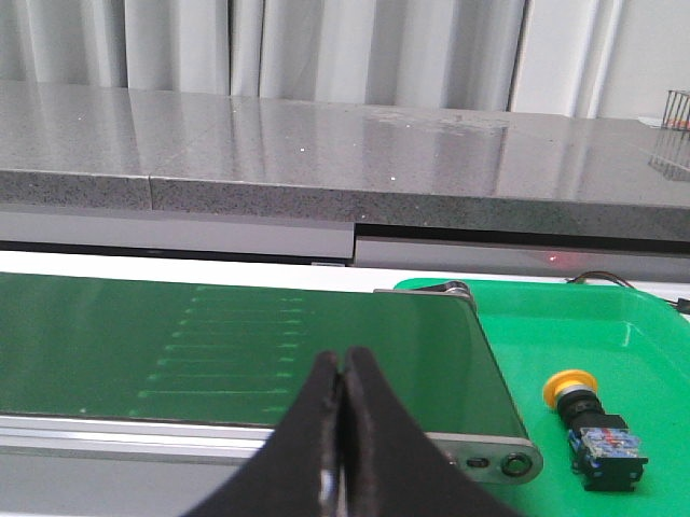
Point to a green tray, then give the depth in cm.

(x=647, y=335), 49.5cm

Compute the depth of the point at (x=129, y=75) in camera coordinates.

Roughly 112.2cm

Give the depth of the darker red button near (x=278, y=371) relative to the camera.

Not in frame

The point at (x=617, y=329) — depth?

Roughly 51.3cm

